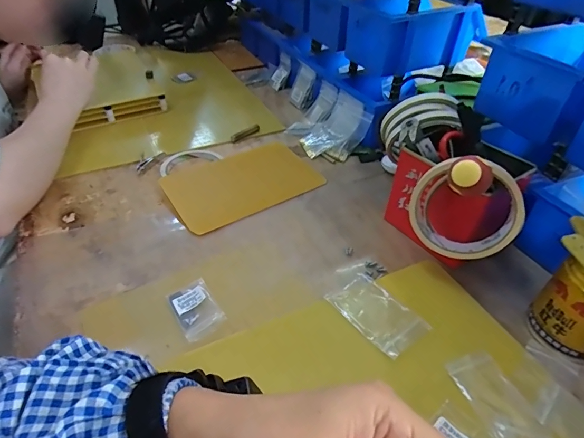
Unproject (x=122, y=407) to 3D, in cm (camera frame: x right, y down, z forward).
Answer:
(-9.1, 10.1, 19.9)

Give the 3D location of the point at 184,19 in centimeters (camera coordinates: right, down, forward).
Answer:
(-26.7, -49.2, 92.8)

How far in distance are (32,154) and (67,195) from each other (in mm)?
64

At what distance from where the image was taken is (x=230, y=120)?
2.518ft

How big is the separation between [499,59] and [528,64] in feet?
0.100

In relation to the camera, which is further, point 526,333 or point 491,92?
point 491,92

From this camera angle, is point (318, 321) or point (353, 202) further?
point (353, 202)

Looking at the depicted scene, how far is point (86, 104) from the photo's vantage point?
23.11 inches

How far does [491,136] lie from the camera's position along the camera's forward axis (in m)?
0.506

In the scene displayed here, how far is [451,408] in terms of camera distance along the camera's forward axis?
0.304 m

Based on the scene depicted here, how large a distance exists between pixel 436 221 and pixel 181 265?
0.883 feet

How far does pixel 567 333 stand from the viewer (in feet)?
1.097

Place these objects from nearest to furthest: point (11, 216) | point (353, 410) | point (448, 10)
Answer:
point (353, 410) → point (11, 216) → point (448, 10)

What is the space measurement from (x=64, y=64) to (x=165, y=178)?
0.245 metres

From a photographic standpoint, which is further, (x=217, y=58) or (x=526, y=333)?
(x=217, y=58)

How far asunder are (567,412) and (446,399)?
0.283ft

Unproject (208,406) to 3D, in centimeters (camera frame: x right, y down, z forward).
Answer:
(-4.3, 9.5, 19.2)

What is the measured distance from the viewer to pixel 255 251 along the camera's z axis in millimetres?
426

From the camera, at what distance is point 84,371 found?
22.0 centimetres

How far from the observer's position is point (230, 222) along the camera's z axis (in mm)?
456

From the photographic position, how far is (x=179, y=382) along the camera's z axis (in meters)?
0.208

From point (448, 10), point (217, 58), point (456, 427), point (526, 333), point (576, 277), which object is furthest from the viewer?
point (217, 58)

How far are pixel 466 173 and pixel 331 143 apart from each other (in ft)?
1.075
